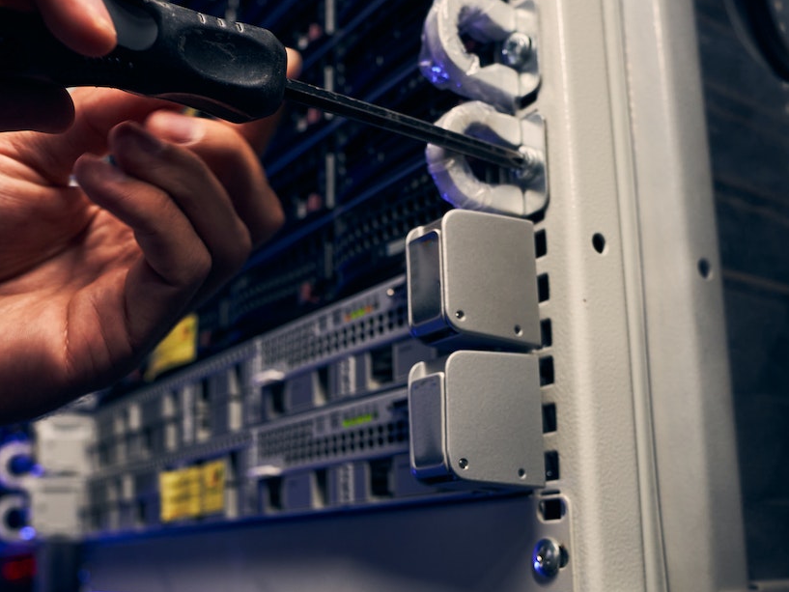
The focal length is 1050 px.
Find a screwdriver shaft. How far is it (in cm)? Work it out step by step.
Location: (405, 126)
Edge pixels: (285, 87), (530, 164)
Span in the image = √((530 - 285)² + (164 - 87)²) = 257 px
True span ≈ 8.5 cm
Depth = focal length · true span / span in the image = 1050 · 8.5 / 257 = 34.7 cm
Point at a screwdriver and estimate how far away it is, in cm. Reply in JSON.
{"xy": [181, 70], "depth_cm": 30.7}
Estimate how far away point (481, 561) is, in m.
0.398
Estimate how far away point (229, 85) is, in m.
0.313
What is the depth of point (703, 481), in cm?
40.8
